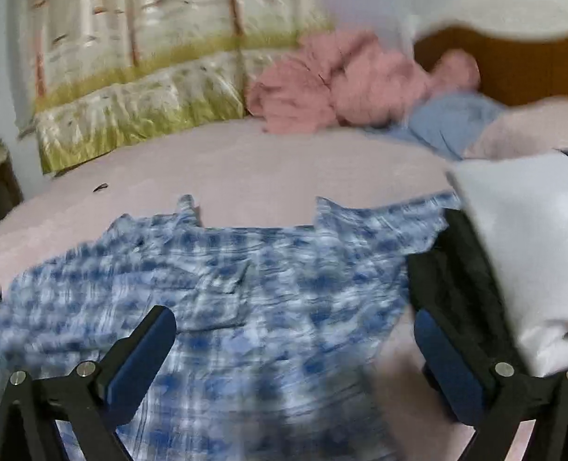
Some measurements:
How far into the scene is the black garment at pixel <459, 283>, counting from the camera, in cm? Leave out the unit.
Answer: 20.7
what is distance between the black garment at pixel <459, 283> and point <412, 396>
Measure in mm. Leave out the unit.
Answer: 102
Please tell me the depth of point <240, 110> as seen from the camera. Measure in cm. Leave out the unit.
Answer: 116.8
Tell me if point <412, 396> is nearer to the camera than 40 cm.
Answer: Yes.
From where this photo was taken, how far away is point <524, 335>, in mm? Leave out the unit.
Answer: 124
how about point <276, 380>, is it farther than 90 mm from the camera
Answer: Yes.
